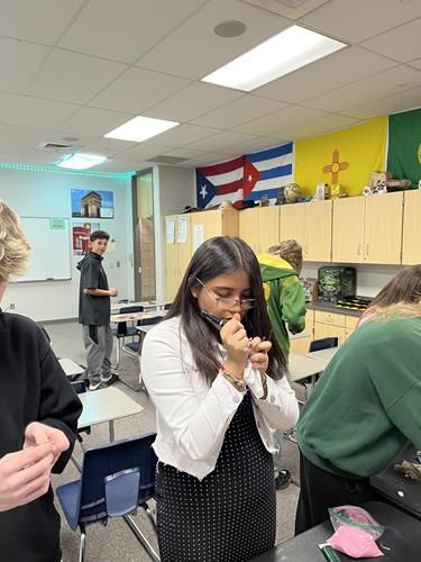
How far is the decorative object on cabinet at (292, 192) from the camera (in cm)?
548.8
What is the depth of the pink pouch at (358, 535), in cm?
98.4
